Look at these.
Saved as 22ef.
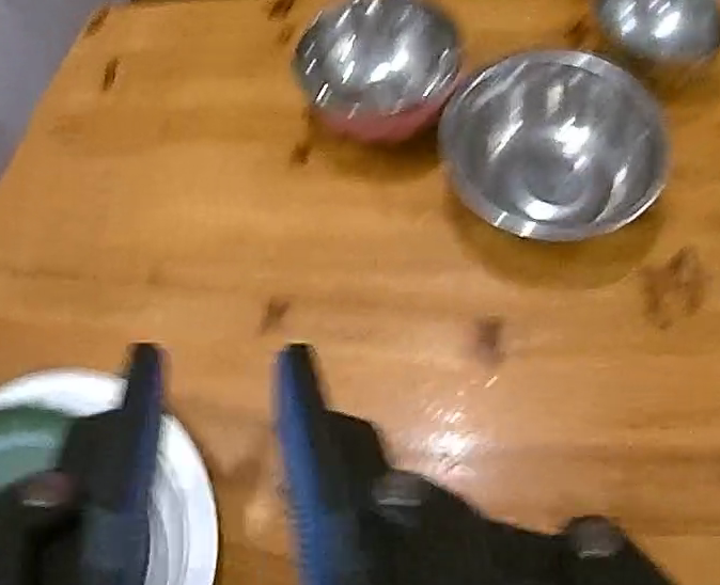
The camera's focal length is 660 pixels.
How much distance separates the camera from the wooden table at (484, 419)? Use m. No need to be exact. 0.37
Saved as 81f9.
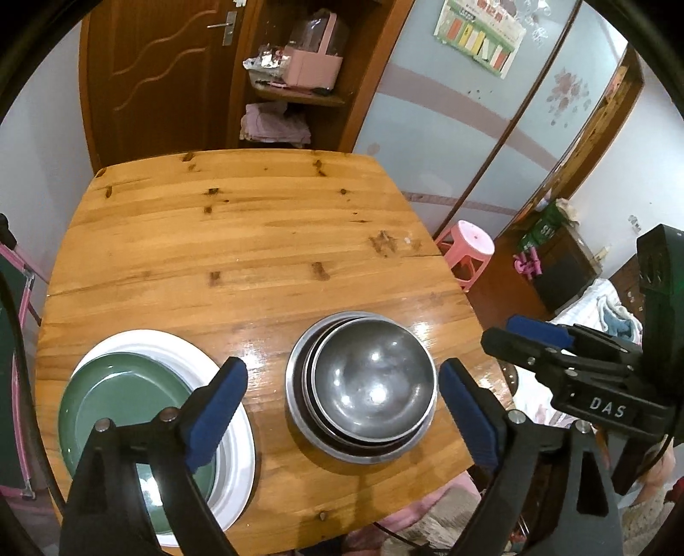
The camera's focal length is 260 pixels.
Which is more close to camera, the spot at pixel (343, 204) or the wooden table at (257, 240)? wooden table at (257, 240)
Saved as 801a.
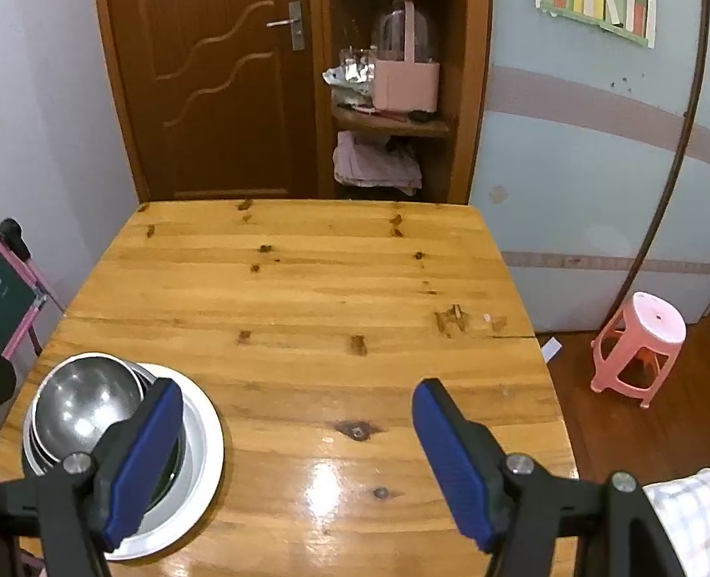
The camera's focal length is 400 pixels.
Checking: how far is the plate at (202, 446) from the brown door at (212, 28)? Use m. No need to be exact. 1.47
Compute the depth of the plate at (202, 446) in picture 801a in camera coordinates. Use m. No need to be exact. 0.34
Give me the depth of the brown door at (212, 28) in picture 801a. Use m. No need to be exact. 1.18
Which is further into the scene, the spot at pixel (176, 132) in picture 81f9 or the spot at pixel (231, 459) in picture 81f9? spot at pixel (176, 132) in picture 81f9
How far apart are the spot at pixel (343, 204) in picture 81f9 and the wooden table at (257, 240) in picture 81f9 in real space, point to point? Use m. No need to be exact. 0.18
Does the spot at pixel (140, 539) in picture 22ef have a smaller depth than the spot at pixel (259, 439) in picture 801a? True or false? True
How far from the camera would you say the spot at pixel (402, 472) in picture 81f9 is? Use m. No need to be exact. 0.23
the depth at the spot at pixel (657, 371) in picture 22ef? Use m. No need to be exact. 0.37
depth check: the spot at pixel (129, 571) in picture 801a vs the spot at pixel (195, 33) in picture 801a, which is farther spot at pixel (195, 33) in picture 801a
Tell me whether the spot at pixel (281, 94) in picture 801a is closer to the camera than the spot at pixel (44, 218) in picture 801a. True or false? False
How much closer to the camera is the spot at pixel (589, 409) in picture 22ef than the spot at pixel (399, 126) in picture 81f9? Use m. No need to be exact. 0.44
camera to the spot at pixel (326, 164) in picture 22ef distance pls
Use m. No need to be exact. 0.48
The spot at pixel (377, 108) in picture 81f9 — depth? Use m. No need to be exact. 0.72
